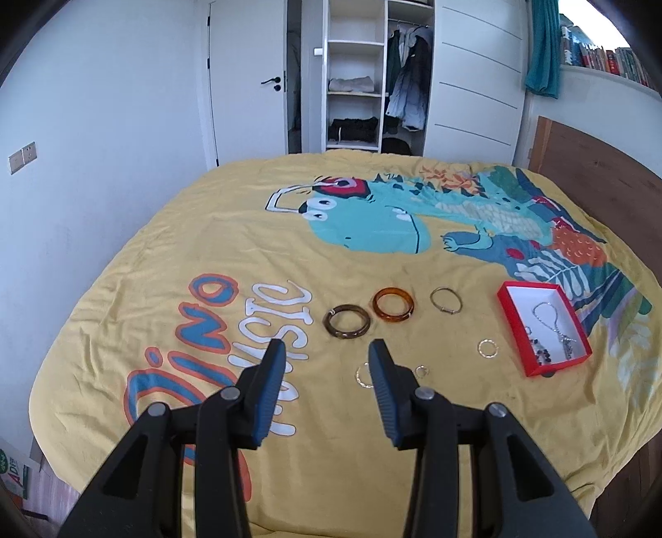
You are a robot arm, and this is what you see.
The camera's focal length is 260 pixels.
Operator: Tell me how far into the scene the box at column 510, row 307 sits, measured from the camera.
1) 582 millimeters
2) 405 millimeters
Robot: 2)
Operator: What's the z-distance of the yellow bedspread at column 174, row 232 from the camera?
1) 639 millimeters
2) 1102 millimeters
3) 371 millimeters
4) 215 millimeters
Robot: 1)
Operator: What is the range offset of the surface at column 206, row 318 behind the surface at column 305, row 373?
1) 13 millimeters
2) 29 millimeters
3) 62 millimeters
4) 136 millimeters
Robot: 3)
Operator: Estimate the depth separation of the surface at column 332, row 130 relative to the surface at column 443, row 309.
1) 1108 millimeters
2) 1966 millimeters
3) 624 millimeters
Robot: 1)
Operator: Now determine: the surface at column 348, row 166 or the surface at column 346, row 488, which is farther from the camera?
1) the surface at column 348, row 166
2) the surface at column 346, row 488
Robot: 1)
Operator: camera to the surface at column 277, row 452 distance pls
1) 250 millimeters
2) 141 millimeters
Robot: 1)
